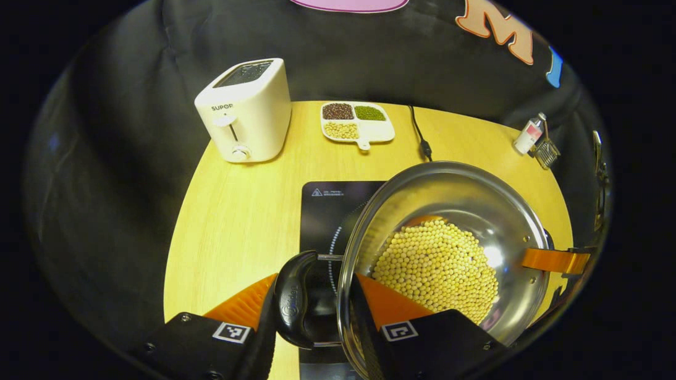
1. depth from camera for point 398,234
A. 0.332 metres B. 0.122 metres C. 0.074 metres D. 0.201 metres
D. 0.201 metres
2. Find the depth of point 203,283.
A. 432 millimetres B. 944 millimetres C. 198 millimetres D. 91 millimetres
C. 198 millimetres
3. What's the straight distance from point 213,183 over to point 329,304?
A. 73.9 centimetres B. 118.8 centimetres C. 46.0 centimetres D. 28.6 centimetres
D. 28.6 centimetres
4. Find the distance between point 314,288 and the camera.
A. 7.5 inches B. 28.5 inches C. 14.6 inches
A. 7.5 inches
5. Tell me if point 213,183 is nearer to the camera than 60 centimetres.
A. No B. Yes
B. Yes
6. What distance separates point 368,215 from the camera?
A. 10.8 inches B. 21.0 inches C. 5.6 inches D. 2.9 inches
C. 5.6 inches
